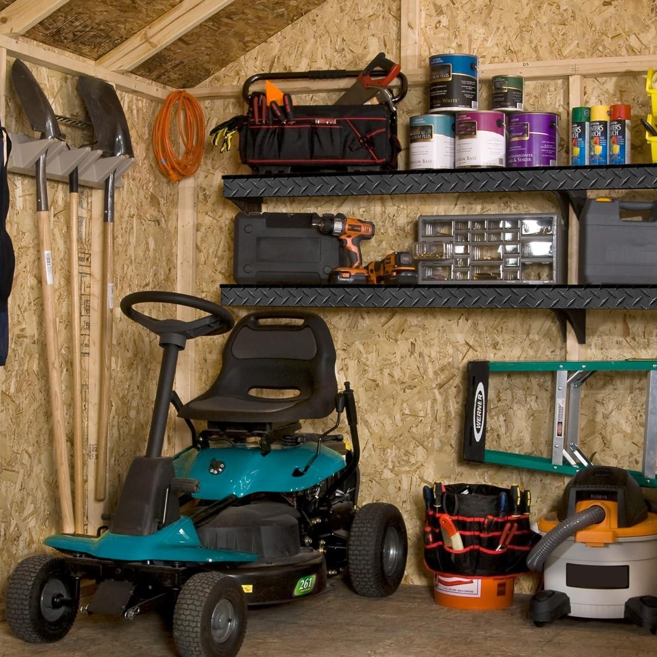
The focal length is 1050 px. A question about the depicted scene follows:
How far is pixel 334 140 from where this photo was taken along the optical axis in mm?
4240

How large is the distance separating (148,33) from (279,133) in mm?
664

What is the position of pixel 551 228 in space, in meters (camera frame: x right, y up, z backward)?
(0.89, 0.40, -4.16)

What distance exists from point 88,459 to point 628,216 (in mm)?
2390

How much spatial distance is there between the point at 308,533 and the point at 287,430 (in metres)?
0.39

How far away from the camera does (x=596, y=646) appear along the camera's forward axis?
3.50 m

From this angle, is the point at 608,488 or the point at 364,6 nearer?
the point at 608,488

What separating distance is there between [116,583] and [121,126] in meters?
1.85

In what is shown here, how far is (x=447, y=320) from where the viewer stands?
4.49 meters

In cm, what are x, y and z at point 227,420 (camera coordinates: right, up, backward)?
(-35, -32, -366)

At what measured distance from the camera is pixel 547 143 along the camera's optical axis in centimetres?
414

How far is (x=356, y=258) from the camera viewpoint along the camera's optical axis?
437 cm

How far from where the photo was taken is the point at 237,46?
466 cm

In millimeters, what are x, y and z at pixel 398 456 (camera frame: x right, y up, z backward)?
(304, -554, -4564)

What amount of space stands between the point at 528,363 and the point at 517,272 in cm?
37

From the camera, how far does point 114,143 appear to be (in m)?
4.15

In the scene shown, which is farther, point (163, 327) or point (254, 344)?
point (254, 344)

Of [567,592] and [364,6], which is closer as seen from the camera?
[567,592]

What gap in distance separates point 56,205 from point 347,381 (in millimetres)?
1398

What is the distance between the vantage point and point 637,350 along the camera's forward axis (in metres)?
4.22

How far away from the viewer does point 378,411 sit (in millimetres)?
4590
